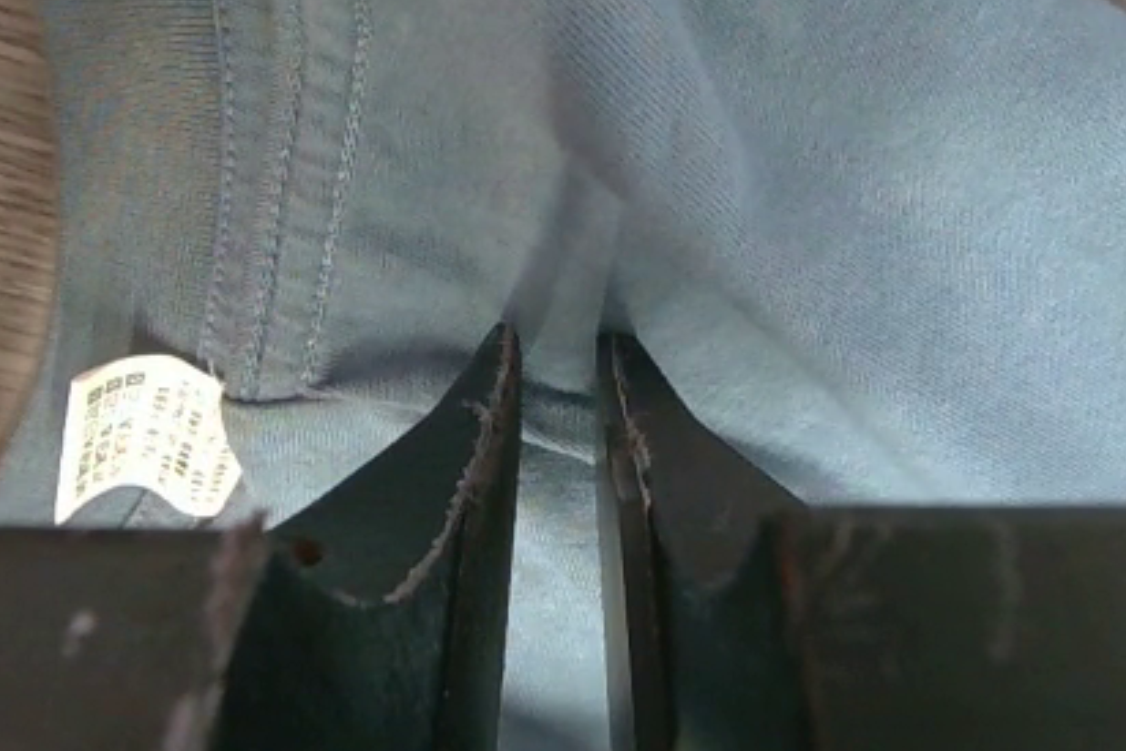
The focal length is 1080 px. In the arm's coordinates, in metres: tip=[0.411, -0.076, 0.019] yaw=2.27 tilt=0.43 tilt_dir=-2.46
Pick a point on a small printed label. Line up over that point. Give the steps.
Small printed label: pixel (151, 438)
Going straight down, the gripper lands at: (563, 332)
Offset right in the image ≈ -0.060 m
Offset up in the image ≈ -0.016 m
Image right, in the arm's axes = (cos(yaw), sin(yaw)) = (cos(2.27), sin(2.27)) = (-0.644, 0.765)
Image up, in the arm's axes = (-sin(yaw), cos(yaw)) = (-0.765, -0.644)
Move = offset right × image right + offset up × image up = -0.060 × (-0.644, 0.765) + (-0.016) × (-0.765, -0.644) = (0.051, -0.036) m
Target = tip + move = (0.411, -0.076) + (0.051, -0.036) = (0.462, -0.112) m
Distance to move = √(0.051² + (-0.036)²) = 0.062 m
Lined up before moving (within 0.02 m)? 0.062 ≥ 0.02, so no
